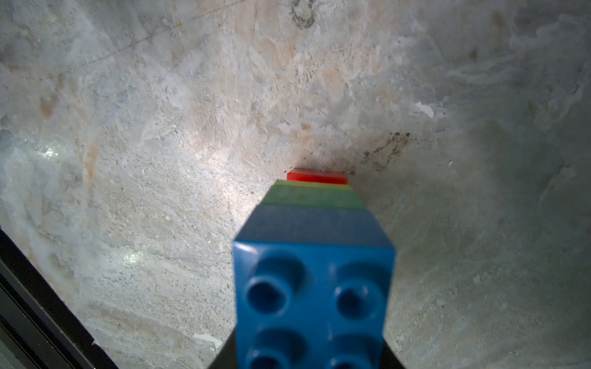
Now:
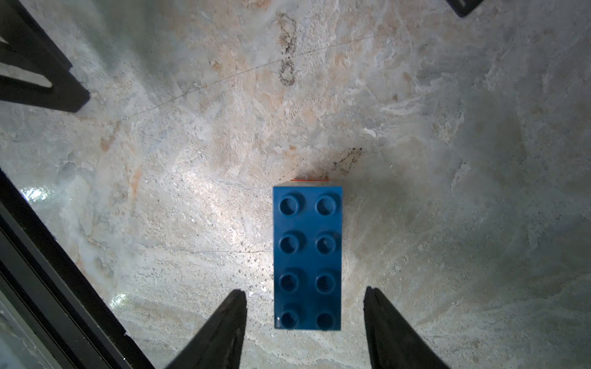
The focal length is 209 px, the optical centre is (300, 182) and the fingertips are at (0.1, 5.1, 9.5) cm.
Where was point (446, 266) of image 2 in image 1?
[510, 306]
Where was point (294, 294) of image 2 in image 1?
out of view
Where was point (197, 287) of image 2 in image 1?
[176, 299]
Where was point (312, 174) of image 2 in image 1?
[332, 167]
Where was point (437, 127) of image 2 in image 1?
[534, 108]
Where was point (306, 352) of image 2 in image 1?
out of view
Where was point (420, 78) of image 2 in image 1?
[521, 22]
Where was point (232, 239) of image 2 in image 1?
[218, 246]
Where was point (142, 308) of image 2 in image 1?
[111, 317]
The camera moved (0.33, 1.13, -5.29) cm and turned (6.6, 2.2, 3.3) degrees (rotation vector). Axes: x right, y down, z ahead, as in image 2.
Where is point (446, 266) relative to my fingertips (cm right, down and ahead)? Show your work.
Match in image 1: (510, 306)
Lens distortion: small
Corrected for the turn = (510, 306) rotated by (-6.6, -2.2, -3.3) degrees = (517, 322)
Shift in x = 517 - 446 = 71 px
Pixels from centre = 517 - 300 = 217 px
Depth = (focal length * move right - pixels from centre * move ahead) / shift = (209 * 0.33 - 217 * (-5.29)) / 71 = (68.97 - (-1147.93)) / 71 = 1216.9 / 71 = 17.1 cm
Right of the camera: about 12.0 cm
Down from the camera: about 6.5 cm
Offset = (right, down, depth) - fingertips = (12.0, 6.5, 17.1) - (0.1, 5.1, 9.5) = (11.9, 1.4, 7.6) cm
Between the fingers? no
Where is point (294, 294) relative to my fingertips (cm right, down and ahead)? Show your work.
Match in image 1: out of view, so can't triangulate
Depth: about 10.1 cm
Right of the camera: about -0.3 cm
Down from the camera: about 5.1 cm
Offset = (right, down, depth) - fingertips = (-0.3, 5.1, 10.1) - (0.1, 5.1, 9.5) = (-0.4, 0.0, 0.6) cm
Between the fingers? maybe
